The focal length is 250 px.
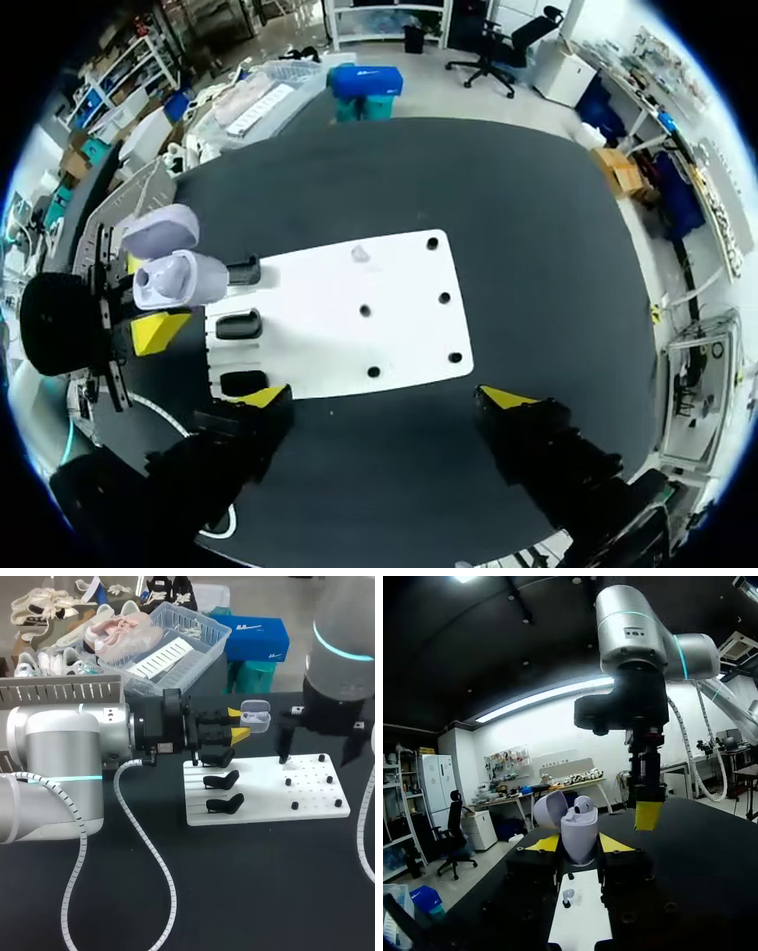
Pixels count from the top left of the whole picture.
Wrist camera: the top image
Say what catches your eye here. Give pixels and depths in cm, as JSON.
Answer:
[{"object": "white board", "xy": [333, 332], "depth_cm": 24.4}, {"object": "loose earbud", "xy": [361, 251], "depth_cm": 23.4}]

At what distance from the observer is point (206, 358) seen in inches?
9.67

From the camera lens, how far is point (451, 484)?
0.21 metres

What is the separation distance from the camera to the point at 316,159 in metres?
0.31

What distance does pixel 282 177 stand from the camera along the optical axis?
0.30 m

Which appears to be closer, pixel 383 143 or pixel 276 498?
pixel 276 498

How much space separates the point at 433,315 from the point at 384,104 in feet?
3.87

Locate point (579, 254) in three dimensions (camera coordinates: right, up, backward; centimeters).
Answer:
(27.7, 6.0, -27.1)

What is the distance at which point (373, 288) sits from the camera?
0.25m

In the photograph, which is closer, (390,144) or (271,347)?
(271,347)

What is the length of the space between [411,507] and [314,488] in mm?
112

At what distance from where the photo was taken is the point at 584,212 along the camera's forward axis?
289 millimetres

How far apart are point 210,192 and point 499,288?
444mm

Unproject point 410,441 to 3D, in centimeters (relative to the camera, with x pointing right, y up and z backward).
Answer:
(2.7, -15.0, -22.6)

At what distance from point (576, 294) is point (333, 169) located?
14.41 inches

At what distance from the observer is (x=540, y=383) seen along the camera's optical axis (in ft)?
0.77

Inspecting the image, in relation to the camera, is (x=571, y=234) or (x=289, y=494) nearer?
(x=289, y=494)

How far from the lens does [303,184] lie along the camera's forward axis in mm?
299
